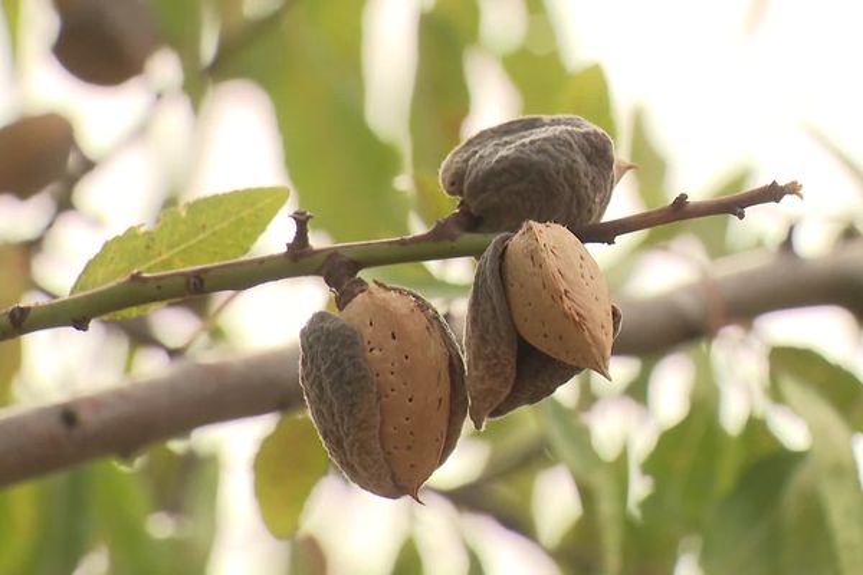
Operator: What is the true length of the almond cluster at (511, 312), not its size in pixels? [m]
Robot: 0.068 meters.
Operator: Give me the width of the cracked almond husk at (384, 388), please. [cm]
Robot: About 2.6 centimeters.
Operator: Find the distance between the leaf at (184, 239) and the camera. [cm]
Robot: Estimated at 41.6 centimeters.
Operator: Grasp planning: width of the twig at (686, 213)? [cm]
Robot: roughly 0.4 centimeters
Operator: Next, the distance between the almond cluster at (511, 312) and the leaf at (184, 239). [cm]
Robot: Close to 7.3 centimeters.
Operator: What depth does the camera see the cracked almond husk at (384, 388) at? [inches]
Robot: The depth is 14.8 inches.
